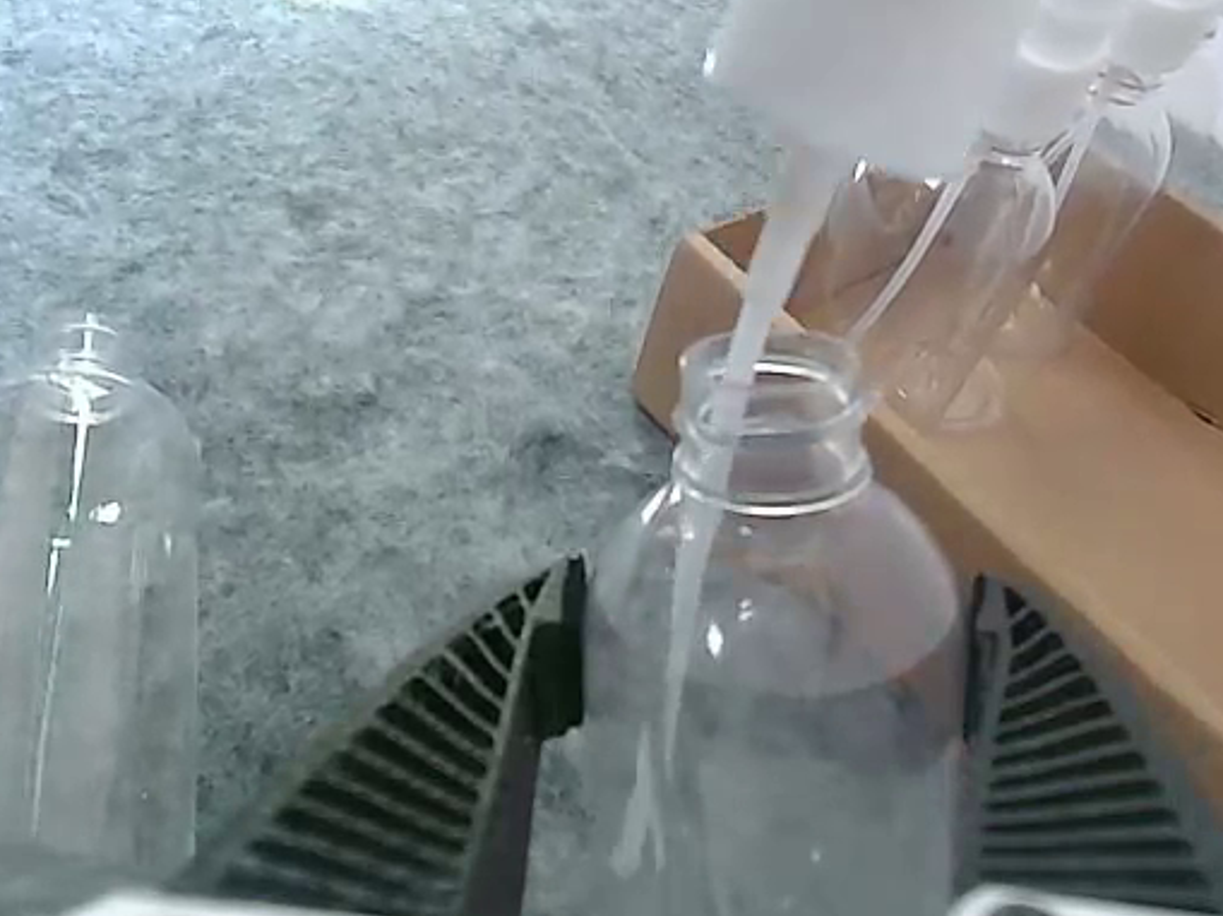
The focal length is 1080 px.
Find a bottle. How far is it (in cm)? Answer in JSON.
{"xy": [794, 821], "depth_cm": 12.0}
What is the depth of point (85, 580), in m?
0.206
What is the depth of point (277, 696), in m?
0.202
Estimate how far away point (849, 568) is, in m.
0.118
